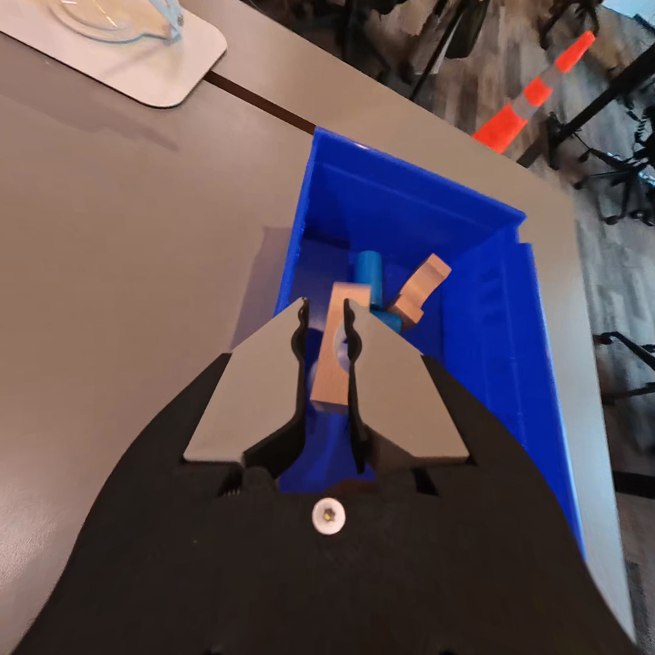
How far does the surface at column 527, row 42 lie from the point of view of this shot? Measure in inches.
106.6
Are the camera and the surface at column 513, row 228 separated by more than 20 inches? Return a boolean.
false
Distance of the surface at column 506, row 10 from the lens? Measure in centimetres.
277.9
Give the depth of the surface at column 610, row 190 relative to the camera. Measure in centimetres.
229.7
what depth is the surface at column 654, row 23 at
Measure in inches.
162.2
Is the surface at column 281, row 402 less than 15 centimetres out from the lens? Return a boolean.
true
